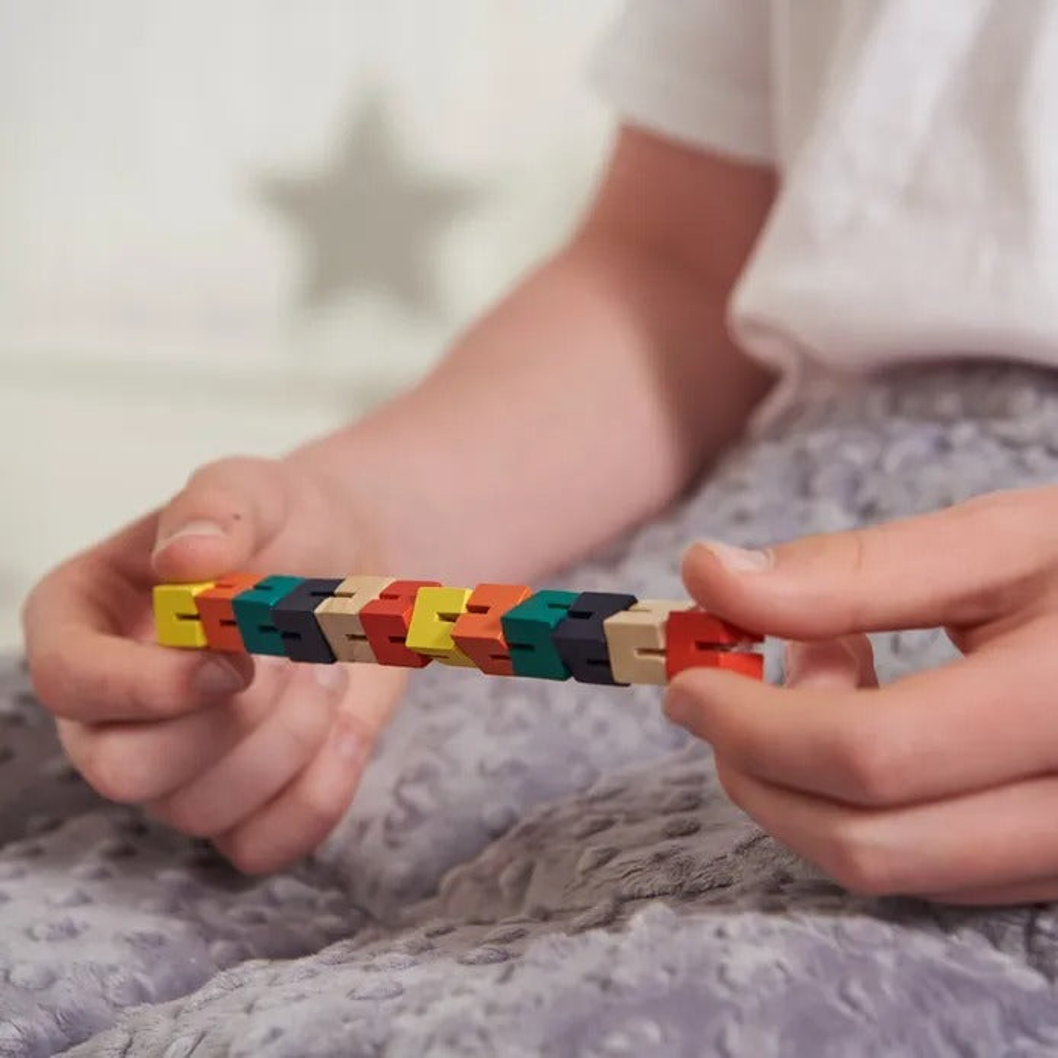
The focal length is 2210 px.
what is distance between the black wooden block at x=589, y=636 and the wooden twist and lock blocks at x=452, y=628
Give it in mm.
Answer:
32 millimeters.
How long is it, the wooden twist and lock blocks in mm?
Answer:
112 millimeters.
From the camera, how far is the teal wooden block at x=537, y=634 in mm?
Answer:
393 millimeters.
